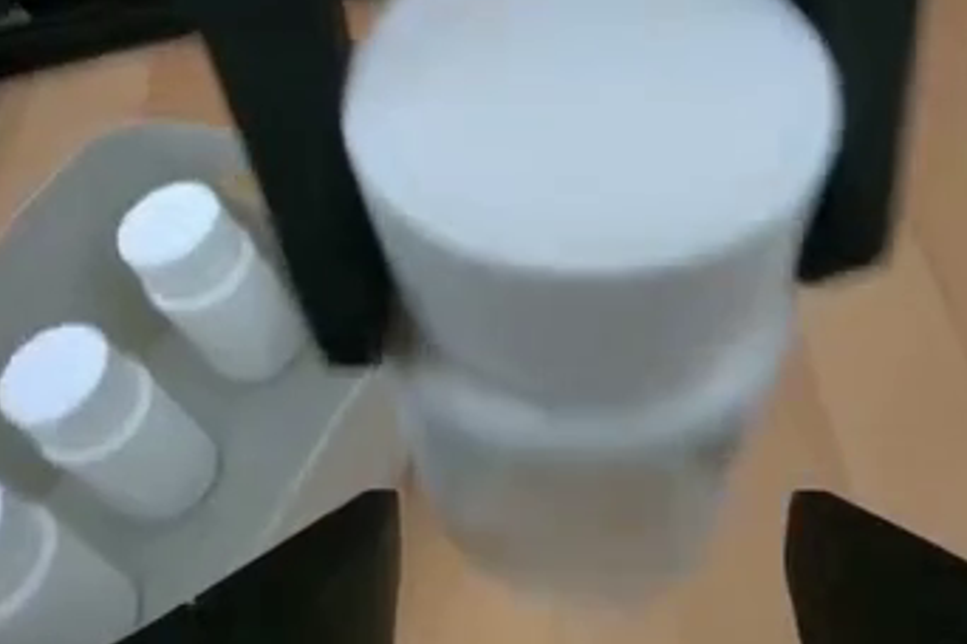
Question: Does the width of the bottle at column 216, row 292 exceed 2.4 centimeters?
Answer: yes

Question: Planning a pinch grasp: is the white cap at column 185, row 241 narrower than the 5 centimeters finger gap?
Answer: yes

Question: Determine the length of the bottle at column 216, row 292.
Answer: around 7.4 centimeters

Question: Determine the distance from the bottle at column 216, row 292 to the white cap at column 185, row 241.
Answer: around 2.0 centimeters

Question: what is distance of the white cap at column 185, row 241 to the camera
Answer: around 28.7 centimeters

